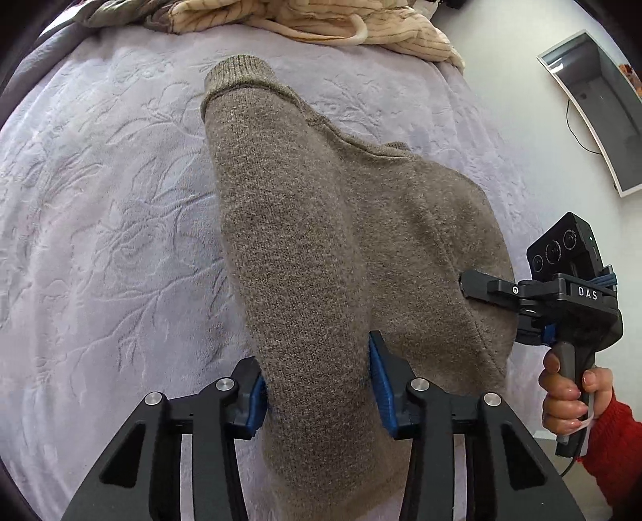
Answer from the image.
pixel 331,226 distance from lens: 11.3 centimetres
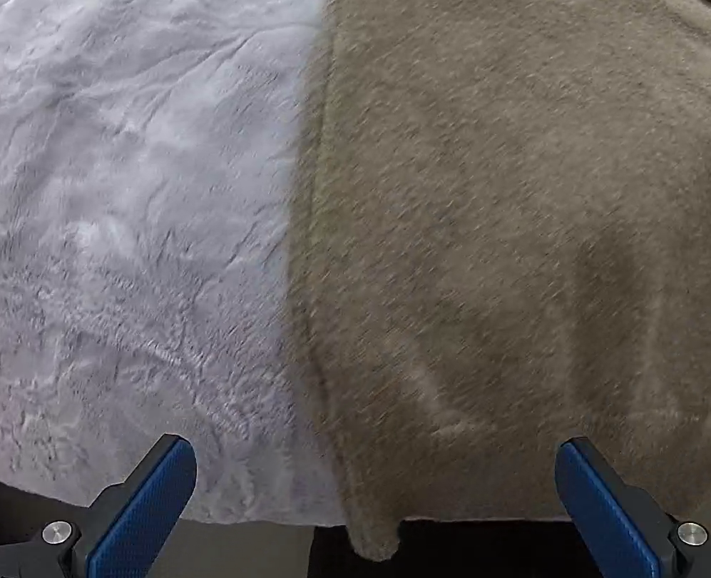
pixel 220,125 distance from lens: 15.1 centimetres
